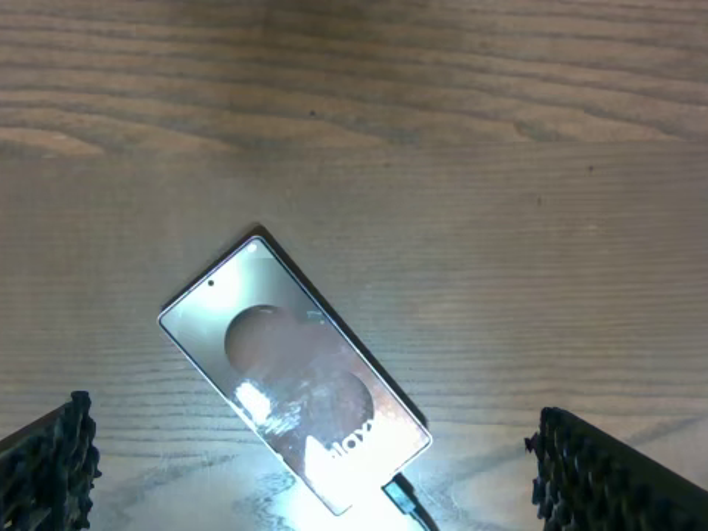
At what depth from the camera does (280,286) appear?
26.9 cm

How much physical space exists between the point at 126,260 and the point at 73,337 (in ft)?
0.18

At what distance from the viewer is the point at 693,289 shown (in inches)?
12.40

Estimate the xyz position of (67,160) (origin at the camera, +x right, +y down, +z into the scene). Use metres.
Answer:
(-0.161, -0.059, 0.258)

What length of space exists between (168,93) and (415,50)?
143 mm

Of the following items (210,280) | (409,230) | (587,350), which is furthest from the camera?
(587,350)

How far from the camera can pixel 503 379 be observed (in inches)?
11.90

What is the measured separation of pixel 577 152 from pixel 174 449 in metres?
0.30

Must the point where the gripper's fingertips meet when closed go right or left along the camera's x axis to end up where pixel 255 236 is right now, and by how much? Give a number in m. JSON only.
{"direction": "left", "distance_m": 0.049}

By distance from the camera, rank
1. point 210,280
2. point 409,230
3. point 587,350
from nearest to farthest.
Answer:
point 210,280, point 409,230, point 587,350

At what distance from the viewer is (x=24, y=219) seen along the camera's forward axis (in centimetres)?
25.8

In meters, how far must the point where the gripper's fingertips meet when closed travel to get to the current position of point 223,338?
0.19

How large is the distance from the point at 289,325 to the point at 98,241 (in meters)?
0.12

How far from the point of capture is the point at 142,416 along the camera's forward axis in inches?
10.80

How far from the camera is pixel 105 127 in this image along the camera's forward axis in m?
0.26

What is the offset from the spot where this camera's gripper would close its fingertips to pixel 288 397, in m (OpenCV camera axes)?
(-0.032, 0.043, 0.181)

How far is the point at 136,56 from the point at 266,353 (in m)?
0.18

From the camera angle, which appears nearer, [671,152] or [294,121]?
[294,121]

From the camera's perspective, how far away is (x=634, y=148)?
0.30 metres

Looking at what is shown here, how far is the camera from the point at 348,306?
0.938 ft

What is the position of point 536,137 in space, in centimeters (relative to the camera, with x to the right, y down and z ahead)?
(10.9, -7.7, 29.4)

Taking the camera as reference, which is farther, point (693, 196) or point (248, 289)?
point (693, 196)

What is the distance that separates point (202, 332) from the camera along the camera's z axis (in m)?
0.27

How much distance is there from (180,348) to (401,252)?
0.14 m

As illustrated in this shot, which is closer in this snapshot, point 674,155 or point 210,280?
point 210,280

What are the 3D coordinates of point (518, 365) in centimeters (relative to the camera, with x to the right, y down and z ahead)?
(10.2, 6.2, 30.3)

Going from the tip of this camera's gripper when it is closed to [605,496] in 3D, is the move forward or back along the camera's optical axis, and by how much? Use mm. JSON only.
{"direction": "back", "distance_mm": 20}
